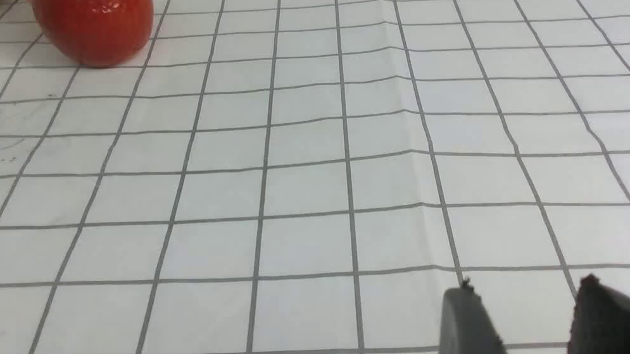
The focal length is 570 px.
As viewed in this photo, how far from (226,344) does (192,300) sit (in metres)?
0.029

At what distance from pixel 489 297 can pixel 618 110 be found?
15.6 centimetres

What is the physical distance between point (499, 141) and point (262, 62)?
16.8cm

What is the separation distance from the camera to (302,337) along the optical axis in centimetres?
23.6

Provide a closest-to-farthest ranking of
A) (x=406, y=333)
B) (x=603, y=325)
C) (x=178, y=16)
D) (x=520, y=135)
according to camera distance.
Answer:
(x=603, y=325) → (x=406, y=333) → (x=520, y=135) → (x=178, y=16)

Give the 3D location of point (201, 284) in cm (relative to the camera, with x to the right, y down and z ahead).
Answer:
(-5.2, 4.9, 26.0)

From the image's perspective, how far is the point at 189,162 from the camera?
0.323 m

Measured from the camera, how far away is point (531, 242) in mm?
265

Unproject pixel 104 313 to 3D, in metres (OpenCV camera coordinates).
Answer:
(-0.094, 0.061, 0.252)

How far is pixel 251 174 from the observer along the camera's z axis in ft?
1.023

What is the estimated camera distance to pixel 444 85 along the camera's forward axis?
0.359m

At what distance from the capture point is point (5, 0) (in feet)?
1.641

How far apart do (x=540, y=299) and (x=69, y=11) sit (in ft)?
1.062

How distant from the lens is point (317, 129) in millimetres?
336

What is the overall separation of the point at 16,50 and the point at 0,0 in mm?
99

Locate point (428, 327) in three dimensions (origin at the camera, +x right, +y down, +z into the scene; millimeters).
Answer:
(47, 62, 236)

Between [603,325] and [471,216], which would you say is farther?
[471,216]

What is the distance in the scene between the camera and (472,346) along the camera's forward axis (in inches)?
3.53

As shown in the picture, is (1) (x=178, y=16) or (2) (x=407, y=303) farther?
(1) (x=178, y=16)

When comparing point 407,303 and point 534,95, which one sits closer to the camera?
point 407,303

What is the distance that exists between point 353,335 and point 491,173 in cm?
11.9

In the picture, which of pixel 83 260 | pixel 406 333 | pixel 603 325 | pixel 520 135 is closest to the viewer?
pixel 603 325

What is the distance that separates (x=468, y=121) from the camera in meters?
0.332
